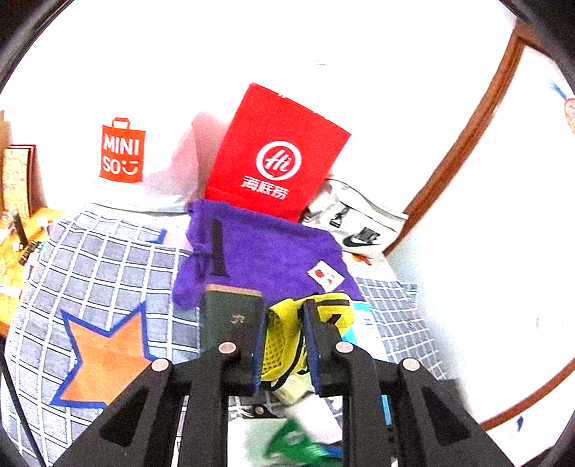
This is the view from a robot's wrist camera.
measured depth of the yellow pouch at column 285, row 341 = 4 inches
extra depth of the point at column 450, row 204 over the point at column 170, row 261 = 13 inches
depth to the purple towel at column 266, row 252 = 17 inches
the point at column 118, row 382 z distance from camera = 6 inches
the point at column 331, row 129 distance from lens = 15 inches
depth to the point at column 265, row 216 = 19 inches
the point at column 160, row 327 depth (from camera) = 9 inches
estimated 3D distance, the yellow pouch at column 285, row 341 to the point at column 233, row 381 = 2 inches
